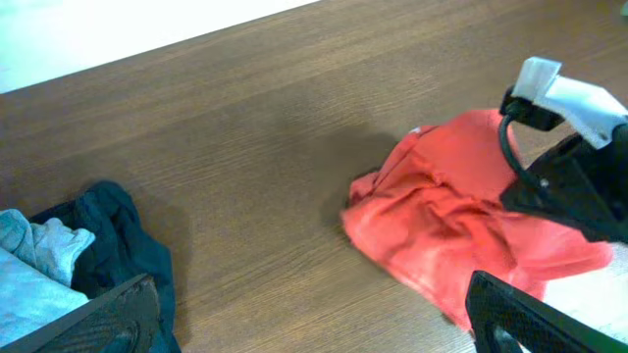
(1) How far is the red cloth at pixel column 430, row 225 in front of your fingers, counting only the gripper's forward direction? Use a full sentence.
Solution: The red cloth at pixel column 430, row 225 lies ahead of the gripper tips, along the gripper axis, by 10.2 in.
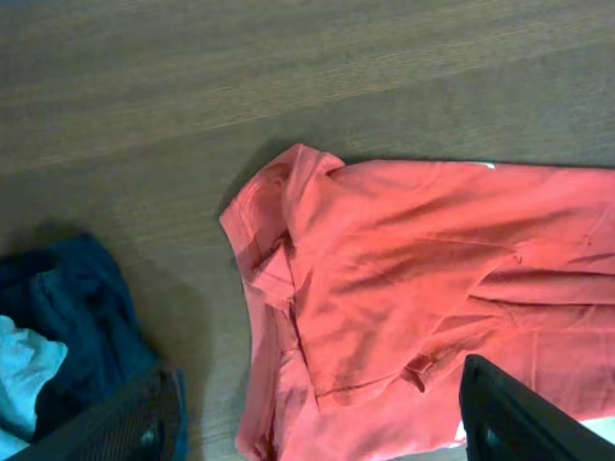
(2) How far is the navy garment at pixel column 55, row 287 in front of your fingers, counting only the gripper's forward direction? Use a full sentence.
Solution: The navy garment at pixel column 55, row 287 lies ahead of the gripper tips, along the gripper axis, by 7.3 in.
